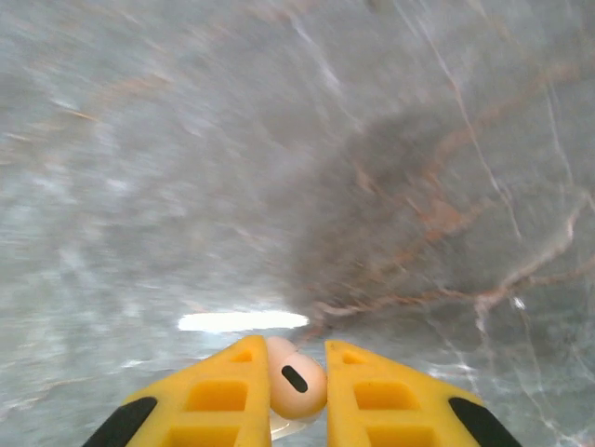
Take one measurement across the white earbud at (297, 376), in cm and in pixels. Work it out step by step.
Real size: about 1.6 cm
Edges: (295, 346), (300, 418)
Size in pixels = sqrt((300 - 295)^2 + (418 - 346)^2) = 72 px
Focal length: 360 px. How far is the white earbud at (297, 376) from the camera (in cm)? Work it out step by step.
Distance = focal length * real size / size in pixels = 360 * 1.6 / 72 = 8.0 cm
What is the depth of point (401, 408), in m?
0.071
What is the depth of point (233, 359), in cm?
7.9
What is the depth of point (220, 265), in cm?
11.9
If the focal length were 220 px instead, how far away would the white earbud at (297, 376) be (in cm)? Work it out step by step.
Distance = focal length * real size / size in pixels = 220 * 1.6 / 72 = 4.9 cm
